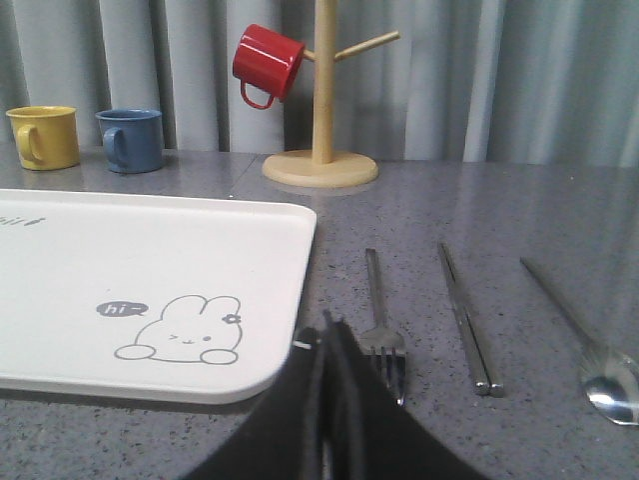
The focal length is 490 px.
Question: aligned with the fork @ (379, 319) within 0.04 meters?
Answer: no

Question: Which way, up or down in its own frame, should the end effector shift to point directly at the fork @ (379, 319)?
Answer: down

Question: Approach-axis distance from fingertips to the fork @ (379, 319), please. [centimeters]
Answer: 17.3 centimeters

